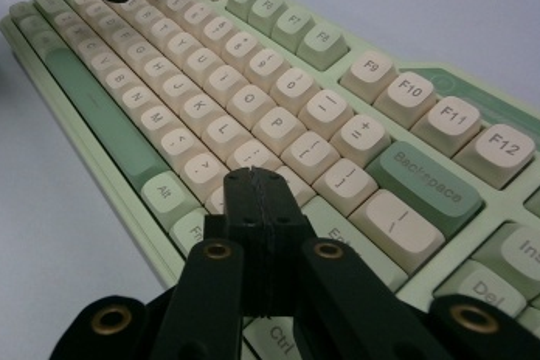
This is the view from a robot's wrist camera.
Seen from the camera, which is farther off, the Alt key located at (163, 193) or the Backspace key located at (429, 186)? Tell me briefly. The Alt key is the farther one.
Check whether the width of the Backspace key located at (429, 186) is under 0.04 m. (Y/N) Y
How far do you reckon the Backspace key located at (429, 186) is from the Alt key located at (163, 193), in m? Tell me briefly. Roughly 0.099 m in a straight line.
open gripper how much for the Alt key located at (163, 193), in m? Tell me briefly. Looks like 0.016 m.
